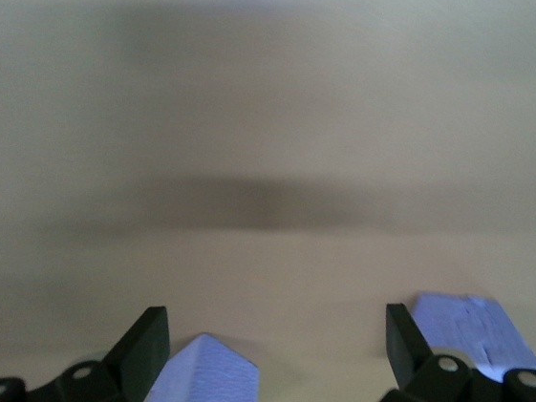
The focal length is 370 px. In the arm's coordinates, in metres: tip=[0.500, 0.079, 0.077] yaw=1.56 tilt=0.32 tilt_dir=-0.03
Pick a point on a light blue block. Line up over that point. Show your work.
Light blue block: pixel (475, 326)
Spot straight below the gripper: (284, 211)
Error right in the image: about 0.133 m
Error up in the image: about -0.086 m
Image right, in the arm's axes = (cos(yaw), sin(yaw)) = (cos(1.56), sin(1.56)) = (0.011, 1.000)
Image up, in the arm's axes = (-sin(yaw), cos(yaw)) = (-1.000, 0.011)
Move = error right * image right + error up * image up = 0.133 * (0.011, 1.000) + (-0.086) * (-1.000, 0.011) = (0.087, 0.132) m
Goal = tip + move = (0.500, 0.079) + (0.087, 0.132) = (0.587, 0.211) m
Distance to move = sqrt(0.087^2 + 0.132^2) = 0.158 m
Already lined up (within 0.02 m)? 0.158 >= 0.02, so no
